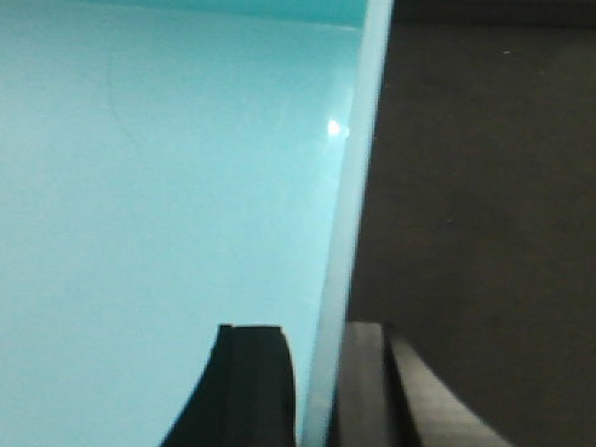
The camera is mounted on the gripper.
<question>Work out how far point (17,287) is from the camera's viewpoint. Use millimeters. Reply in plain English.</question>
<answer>Measured from the camera, point (17,287) is 213 mm away.</answer>
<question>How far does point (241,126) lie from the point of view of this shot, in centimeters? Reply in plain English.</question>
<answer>Relative to the camera, point (241,126) sits at a depth of 21.8 cm.</answer>
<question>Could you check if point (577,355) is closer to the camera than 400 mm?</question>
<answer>no</answer>
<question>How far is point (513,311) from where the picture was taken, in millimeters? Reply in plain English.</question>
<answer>Point (513,311) has a depth from the camera of 560 mm.</answer>
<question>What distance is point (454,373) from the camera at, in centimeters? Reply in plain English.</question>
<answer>From where the picture was taken, point (454,373) is about 52.2 cm away.</answer>
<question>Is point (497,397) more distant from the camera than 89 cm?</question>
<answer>no</answer>
